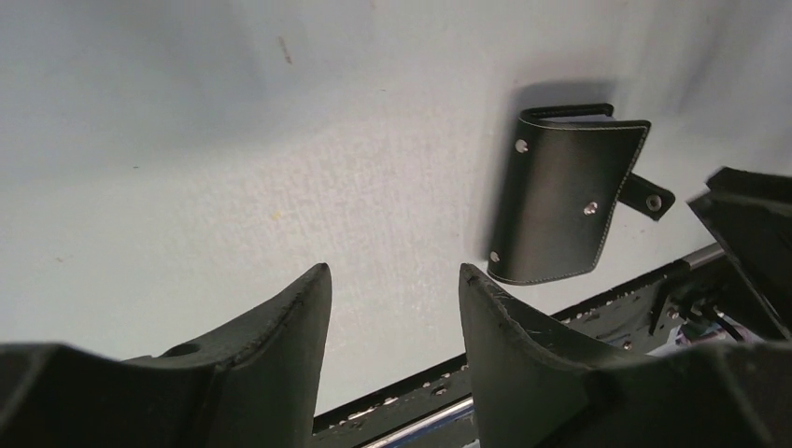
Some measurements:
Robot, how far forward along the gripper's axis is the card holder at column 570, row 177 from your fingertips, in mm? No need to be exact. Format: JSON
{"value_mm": 79}
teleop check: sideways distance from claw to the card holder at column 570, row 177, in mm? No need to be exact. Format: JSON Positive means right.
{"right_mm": 97}
